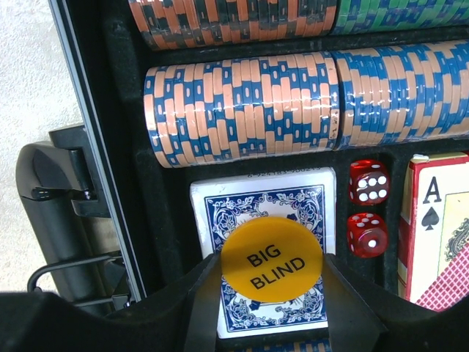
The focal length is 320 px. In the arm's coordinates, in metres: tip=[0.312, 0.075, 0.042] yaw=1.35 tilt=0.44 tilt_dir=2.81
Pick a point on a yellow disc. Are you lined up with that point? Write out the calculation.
Yellow disc: at (271, 252)
Where the gripper would land: (273, 257)
Gap right in the picture ≈ -0.001 m
Gap up in the picture ≈ 0.003 m
Picture right, in the arm's axes = (cos(yaw), sin(yaw)) = (cos(1.35), sin(1.35)) = (0.219, 0.976)
Picture up, in the arm's axes = (-sin(yaw), cos(yaw)) = (-0.976, 0.219)
Move = gap right × picture right + gap up × picture up = -0.001 × (0.219, 0.976) + 0.003 × (-0.976, 0.219) = (-0.003, 0.000) m
New position = tip + move = (0.312, 0.075) + (-0.003, 0.000) = (0.309, 0.075) m
Length of the move = √((-0.003)² + 0.000²) = 0.003 m
Lined up (within 0.02 m)? 0.003 < 0.02, so yes
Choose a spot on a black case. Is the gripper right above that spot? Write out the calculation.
Black case: at (109, 56)
Where the gripper would land: (273, 257)
Gap right in the picture ≈ -0.055 m
Gap up in the picture ≈ 0.086 m
Picture right, in the arm's axes = (cos(yaw), sin(yaw)) = (cos(1.35), sin(1.35)) = (0.219, 0.976)
Picture up, in the arm's axes = (-sin(yaw), cos(yaw)) = (-0.976, 0.219)
Move = gap right × picture right + gap up × picture up = -0.055 × (0.219, 0.976) + 0.086 × (-0.976, 0.219) = (-0.096, -0.035) m
New position = tip + move = (0.312, 0.075) + (-0.096, -0.035) = (0.216, 0.040) m
Length of the move = √((-0.096)² + (-0.035)²) = 0.102 m
Lined up (within 0.02 m)? 0.102 ≥ 0.02, so no
